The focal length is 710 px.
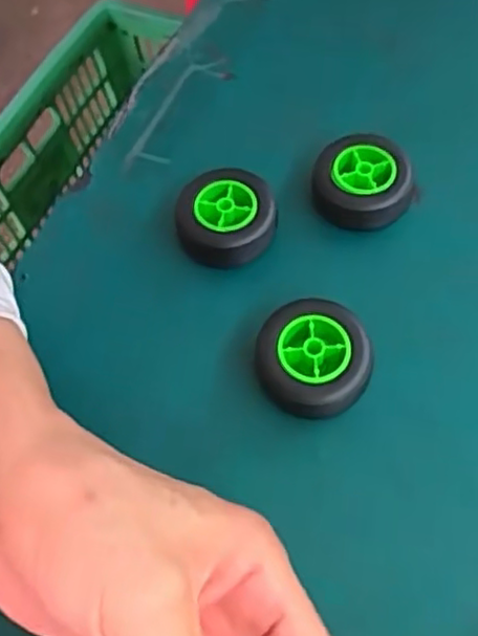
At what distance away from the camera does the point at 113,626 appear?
0.674ft

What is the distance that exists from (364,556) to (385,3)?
35.1cm

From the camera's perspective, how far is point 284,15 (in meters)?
0.449

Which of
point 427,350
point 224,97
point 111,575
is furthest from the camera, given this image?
point 224,97

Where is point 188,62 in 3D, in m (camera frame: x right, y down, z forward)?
(-0.032, -0.159, 0.421)

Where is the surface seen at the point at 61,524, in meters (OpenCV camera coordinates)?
(-0.050, 0.057, 0.208)

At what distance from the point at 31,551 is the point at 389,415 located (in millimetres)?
169

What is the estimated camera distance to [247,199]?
0.344 m

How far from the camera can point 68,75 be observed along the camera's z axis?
90.1 cm

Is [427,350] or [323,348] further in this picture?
[427,350]

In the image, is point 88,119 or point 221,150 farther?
point 88,119

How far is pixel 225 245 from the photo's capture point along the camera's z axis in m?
0.335

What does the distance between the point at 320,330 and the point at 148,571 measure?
136 millimetres

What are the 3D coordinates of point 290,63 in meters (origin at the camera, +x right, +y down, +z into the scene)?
(0.033, -0.165, 0.438)

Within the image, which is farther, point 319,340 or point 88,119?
point 88,119

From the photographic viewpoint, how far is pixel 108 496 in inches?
8.46

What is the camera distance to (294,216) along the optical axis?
36.3 centimetres

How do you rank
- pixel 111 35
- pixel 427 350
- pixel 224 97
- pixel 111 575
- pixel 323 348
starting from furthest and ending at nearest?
pixel 111 35, pixel 224 97, pixel 427 350, pixel 323 348, pixel 111 575

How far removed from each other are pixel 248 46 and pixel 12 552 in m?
0.337

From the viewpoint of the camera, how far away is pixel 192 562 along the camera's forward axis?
0.219m

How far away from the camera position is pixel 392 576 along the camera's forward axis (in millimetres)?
288

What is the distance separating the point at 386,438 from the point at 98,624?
0.153m

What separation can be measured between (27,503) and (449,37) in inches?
15.26
